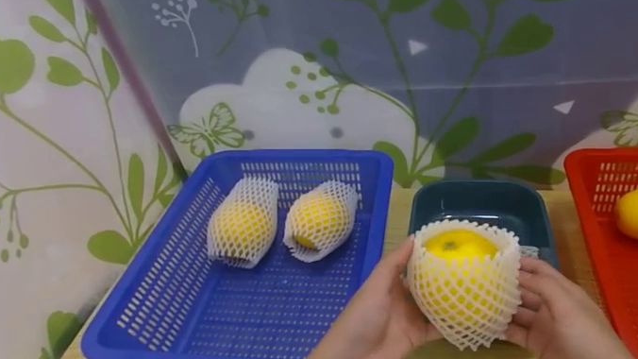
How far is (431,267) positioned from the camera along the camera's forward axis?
324 millimetres

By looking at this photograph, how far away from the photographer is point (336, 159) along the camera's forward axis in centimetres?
66.7

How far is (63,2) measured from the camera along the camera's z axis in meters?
0.601

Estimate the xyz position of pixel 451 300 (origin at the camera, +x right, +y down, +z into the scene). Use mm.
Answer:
(95, 97, 330)

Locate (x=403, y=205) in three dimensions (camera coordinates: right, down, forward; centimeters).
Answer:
(12.7, 4.4, 70.8)

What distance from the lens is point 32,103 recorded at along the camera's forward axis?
0.566 m

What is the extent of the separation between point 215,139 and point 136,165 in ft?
0.376

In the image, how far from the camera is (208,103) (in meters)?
0.710

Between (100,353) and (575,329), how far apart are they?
409mm

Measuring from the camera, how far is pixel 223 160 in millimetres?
691

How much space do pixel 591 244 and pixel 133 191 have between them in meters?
0.590

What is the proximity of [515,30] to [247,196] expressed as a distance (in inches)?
15.66

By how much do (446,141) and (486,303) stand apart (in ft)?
1.211

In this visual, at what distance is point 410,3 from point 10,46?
421 millimetres

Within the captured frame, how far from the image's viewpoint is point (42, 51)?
0.571 metres

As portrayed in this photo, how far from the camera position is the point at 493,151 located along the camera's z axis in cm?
64.2

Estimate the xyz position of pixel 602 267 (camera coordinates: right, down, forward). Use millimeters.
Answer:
(274, 95, 427)

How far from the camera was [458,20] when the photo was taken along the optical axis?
1.762 feet
